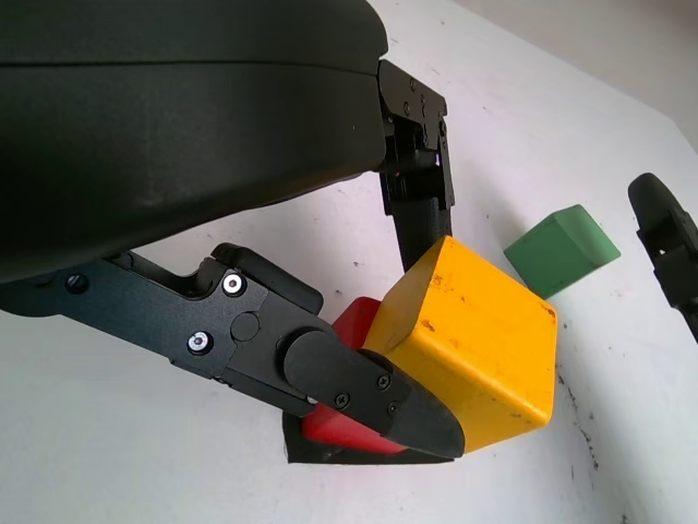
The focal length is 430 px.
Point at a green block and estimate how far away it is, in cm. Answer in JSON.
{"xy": [568, 246], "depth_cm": 28.3}
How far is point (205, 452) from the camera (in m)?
0.157
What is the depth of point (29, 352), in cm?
14.8
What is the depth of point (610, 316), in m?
0.340
